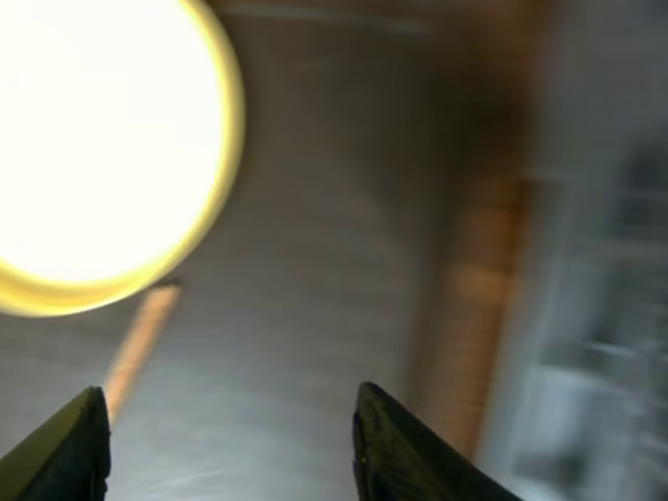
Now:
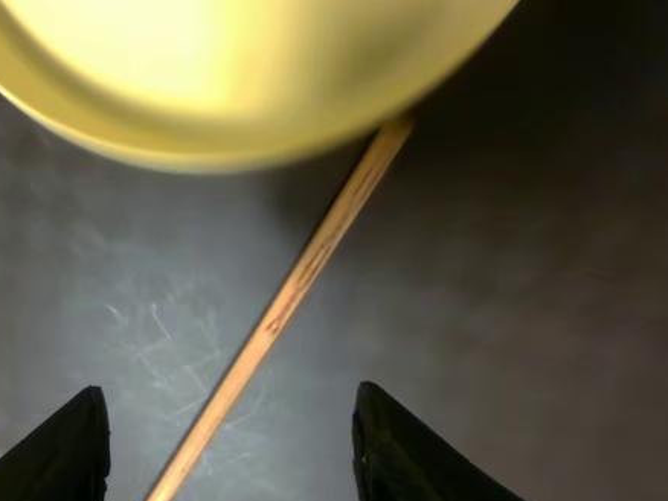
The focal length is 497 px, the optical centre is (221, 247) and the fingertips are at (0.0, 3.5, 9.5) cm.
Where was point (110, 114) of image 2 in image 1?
[35, 292]
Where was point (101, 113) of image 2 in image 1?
[30, 292]
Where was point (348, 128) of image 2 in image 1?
[149, 279]
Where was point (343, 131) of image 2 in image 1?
[147, 281]
